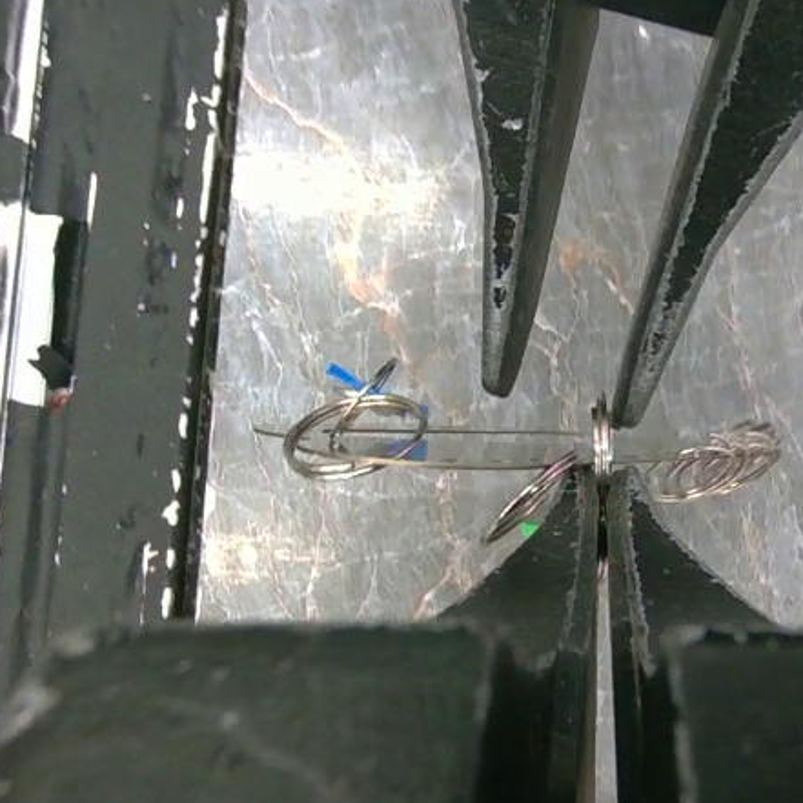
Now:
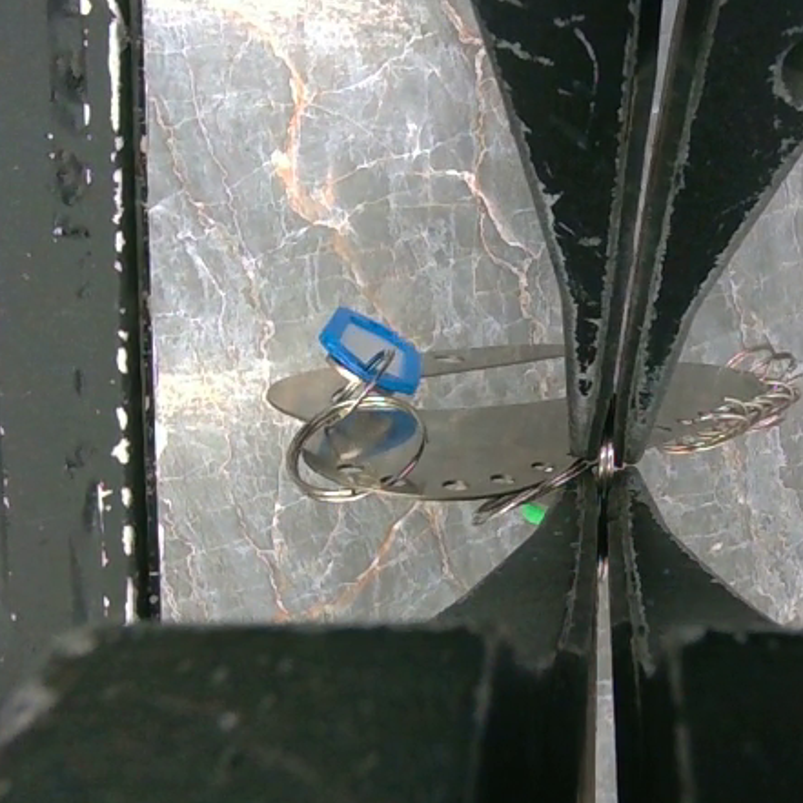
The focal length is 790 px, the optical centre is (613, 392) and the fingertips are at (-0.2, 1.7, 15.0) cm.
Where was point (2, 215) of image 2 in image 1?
[95, 293]
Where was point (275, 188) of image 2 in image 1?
[335, 274]
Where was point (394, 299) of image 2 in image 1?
[435, 375]
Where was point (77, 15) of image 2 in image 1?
[183, 129]
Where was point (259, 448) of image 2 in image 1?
[301, 514]
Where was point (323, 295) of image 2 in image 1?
[371, 370]
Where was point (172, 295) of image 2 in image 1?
[234, 367]
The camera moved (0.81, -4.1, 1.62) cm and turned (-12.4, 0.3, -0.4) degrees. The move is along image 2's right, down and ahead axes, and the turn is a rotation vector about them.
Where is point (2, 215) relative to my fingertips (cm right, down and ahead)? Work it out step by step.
In image 1: (95, 293)
Lens distortion: small
Corrected for the turn = (95, 293) rotated by (12.4, -0.3, 0.4) degrees = (62, 107)
Disparity in y = 107 − 215 = -108 px
Pixels from centre = 107 − 392 = -285 px
Depth = (focal length × move down − pixels from centre × move ahead) ÷ disparity = (790 × (-4.1) − (-285) × 1.62) ÷ (-108) = (-3239 − (-461.7)) ÷ (-108) = -2777.3 ÷ (-108) = 25.7 cm
Right of the camera ≈ -20.1 cm
Down from the camera ≈ -5.8 cm
Offset = (right, down, depth) − fingertips = (-20.1, -5.8, 25.7) − (-0.2, 1.7, 15.0) = (-19.9, -7.5, 10.7) cm
Between the fingers? no
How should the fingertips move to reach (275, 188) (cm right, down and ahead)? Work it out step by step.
In image 1: (335, 274)
Lens distortion: small
Corrected for the turn = (335, 274) rotated by (12.4, -0.3, 0.4) degrees = (315, 88)
Disparity in y = 88 − 188 = -100 px
Pixels from centre = 88 − 392 = -304 px
Depth = (focal length × move down − pixels from centre × move ahead) ÷ disparity = (790 × (-4.1) − (-304) × 1.62) ÷ (-100) = (-3239 − (-492.48)) ÷ (-100) = -2746.52 ÷ (-100) = 27.5 cm
Right of the camera = (x − centre x) × depth ÷ focal length = (275 − 613) × 27.5 ÷ 790 = -11.8 cm
Down from the camera = (y − centre y) × depth ÷ focal length = (188 − 392) × 27.5 ÷ 790 = -7.1 cm
Offset = (right, down, depth) − fingertips = (-11.8, -7.1, 27.5) − (-0.2, 1.7, 15.0) = (-11.6, -8.8, 12.5) cm
Between the fingers? no
